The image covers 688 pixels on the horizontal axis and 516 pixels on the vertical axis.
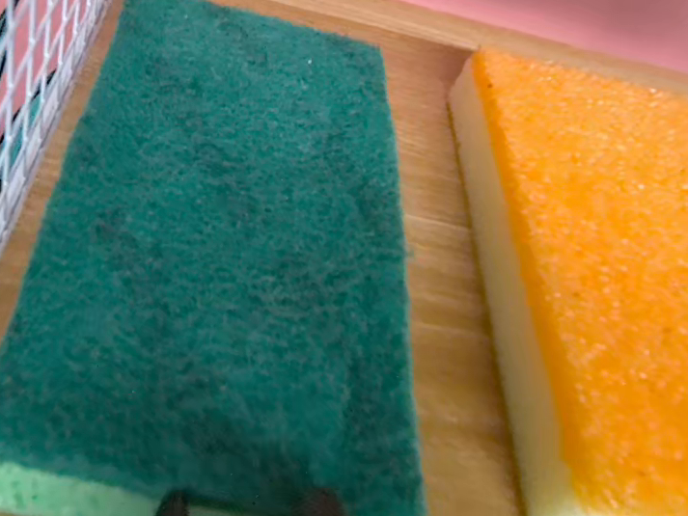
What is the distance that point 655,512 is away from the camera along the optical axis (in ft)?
0.401

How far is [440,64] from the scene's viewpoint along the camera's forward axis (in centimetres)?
20.8

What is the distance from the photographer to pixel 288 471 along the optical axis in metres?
0.099

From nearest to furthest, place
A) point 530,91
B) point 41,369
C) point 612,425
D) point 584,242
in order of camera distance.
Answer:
1. point 41,369
2. point 612,425
3. point 584,242
4. point 530,91

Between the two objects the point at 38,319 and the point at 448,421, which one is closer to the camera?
the point at 38,319

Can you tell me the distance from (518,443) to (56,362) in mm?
89

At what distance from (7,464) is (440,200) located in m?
0.118

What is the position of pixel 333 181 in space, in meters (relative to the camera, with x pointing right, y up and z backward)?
(-0.003, 0.015, -0.133)

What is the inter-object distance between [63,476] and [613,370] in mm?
98

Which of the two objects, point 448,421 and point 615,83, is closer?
point 448,421

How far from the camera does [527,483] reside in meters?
0.135

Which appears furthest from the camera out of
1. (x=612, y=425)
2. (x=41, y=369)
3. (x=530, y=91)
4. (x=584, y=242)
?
(x=530, y=91)

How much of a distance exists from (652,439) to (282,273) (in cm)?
7.0

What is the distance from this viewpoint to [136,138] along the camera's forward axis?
0.124 metres

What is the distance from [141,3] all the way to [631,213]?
0.125m

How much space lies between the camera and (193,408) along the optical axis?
0.099 m

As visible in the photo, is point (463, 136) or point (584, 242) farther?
point (463, 136)

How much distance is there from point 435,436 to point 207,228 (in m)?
0.059

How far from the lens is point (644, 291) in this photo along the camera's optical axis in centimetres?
14.9

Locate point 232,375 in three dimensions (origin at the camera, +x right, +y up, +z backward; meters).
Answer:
(-0.018, -0.017, -0.104)

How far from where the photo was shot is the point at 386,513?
0.101m

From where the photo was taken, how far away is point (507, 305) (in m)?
0.150

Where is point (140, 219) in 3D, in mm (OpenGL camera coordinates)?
(-37, 7, -114)
